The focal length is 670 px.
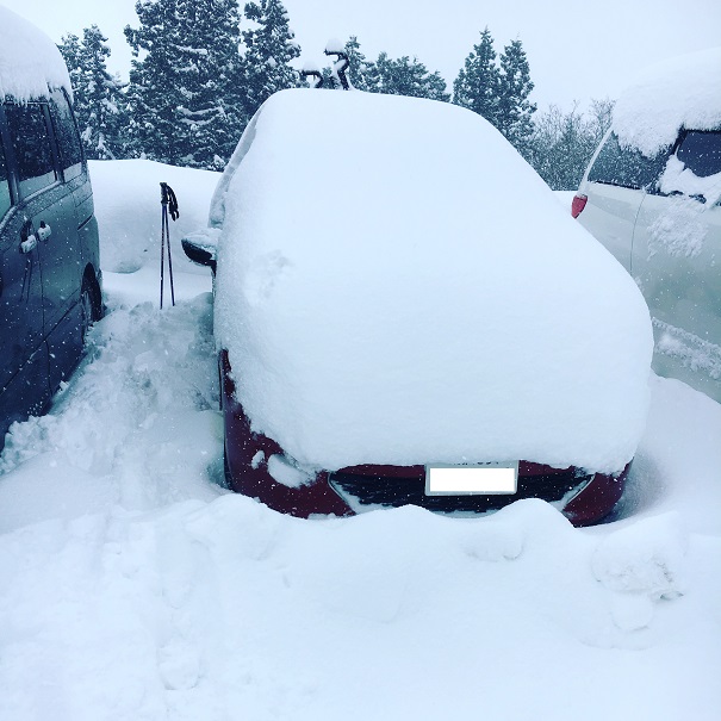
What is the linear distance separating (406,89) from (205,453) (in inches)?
1554

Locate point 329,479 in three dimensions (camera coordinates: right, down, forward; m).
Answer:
(-0.10, 0.38, 2.11)

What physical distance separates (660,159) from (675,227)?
1.81 ft

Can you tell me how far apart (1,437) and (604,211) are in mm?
3823

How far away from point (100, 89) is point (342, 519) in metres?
37.5

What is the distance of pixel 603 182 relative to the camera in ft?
15.4

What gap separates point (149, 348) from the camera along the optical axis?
3.89 meters

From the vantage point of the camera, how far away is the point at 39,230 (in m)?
3.08

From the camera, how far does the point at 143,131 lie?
29641 millimetres

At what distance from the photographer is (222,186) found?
4004mm

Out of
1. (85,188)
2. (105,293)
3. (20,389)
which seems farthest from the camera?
(105,293)

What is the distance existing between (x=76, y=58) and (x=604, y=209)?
140 feet

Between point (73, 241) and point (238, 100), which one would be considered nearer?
point (73, 241)

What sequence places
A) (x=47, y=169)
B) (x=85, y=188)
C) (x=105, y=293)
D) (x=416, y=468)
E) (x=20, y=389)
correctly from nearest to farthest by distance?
(x=416, y=468), (x=20, y=389), (x=47, y=169), (x=85, y=188), (x=105, y=293)

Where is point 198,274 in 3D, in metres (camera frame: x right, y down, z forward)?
(-1.62, -0.86, 6.68)

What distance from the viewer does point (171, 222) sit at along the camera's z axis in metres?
6.64

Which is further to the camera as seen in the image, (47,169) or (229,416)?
(47,169)

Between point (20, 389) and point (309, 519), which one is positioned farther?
point (20, 389)

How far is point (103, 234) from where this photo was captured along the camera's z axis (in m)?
6.64

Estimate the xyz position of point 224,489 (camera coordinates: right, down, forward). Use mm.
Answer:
(-519, 492, 2561)

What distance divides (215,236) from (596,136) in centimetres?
4646

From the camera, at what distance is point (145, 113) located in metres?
29.6

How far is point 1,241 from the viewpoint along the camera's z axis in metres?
2.58
